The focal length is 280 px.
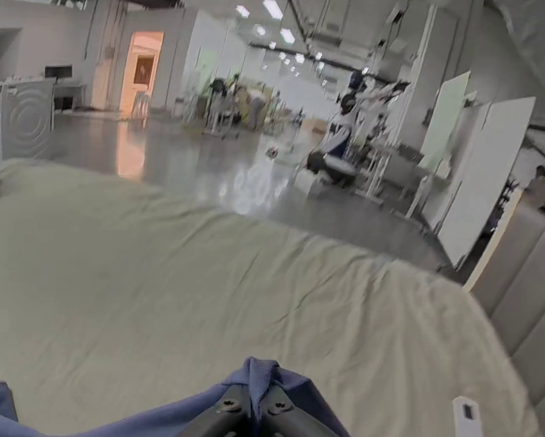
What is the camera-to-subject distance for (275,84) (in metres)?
6.329

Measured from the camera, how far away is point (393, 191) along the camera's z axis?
463.6 cm

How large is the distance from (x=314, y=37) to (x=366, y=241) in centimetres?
604.4

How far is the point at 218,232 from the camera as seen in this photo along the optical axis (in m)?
0.677

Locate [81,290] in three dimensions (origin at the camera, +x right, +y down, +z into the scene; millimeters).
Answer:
(-318, 108, 375)

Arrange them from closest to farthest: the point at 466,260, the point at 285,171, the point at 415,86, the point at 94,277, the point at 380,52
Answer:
the point at 94,277 < the point at 466,260 < the point at 285,171 < the point at 415,86 < the point at 380,52

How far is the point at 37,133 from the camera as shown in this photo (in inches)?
75.28

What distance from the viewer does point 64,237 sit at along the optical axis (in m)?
0.490

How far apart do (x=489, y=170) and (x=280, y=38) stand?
19.500 feet

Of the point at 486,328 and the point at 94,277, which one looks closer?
the point at 94,277

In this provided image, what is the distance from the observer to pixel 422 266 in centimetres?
215.5

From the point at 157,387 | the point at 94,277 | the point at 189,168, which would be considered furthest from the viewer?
the point at 189,168

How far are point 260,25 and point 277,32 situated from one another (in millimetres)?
454

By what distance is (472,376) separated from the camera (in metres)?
0.399

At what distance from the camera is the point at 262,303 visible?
47.4cm

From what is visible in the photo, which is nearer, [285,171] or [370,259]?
[370,259]

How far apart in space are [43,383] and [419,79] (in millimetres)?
6177

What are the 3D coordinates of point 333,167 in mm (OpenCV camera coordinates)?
(828, -702, 3679)

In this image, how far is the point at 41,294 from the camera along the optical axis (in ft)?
1.094

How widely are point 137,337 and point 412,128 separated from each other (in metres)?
5.648

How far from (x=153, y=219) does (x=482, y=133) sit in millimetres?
3325

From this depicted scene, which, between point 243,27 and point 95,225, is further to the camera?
point 243,27

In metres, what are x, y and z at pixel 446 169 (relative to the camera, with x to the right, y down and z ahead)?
(2.204, -0.706, 3.083)
